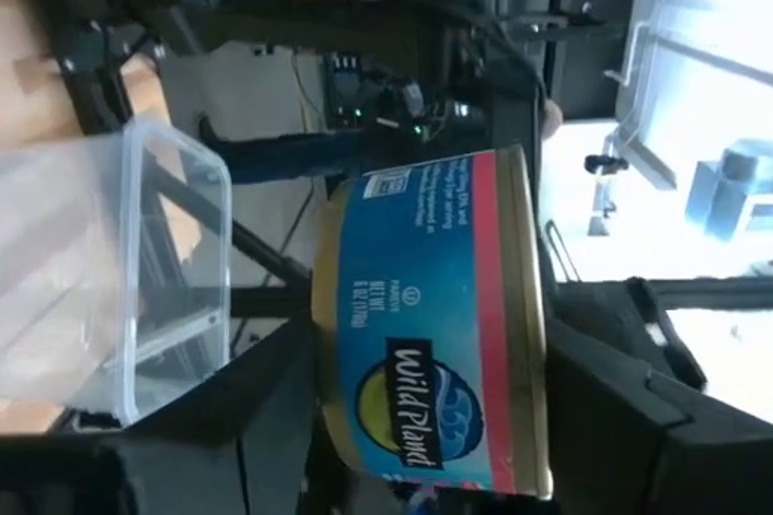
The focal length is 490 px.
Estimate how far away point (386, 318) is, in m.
0.09
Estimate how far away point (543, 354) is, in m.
0.09
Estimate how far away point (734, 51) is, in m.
2.80
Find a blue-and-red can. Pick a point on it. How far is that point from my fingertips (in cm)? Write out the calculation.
Where the fingertips would meet: pixel (422, 334), depth ≈ 11.0 cm
Blue-and-red can: pixel (436, 327), depth ≈ 9.1 cm
Ahead = object depth − fingertip depth = 9.1 − 11.0 = -1.9 cm
Right of the fingertips ≈ 0.1 cm
Down from the fingertips ≈ -0.4 cm
Straight-line distance = √(ahead² + right² + down²) = √((-1.9)² + 0.1² + (-0.4)²) = 1.9 cm
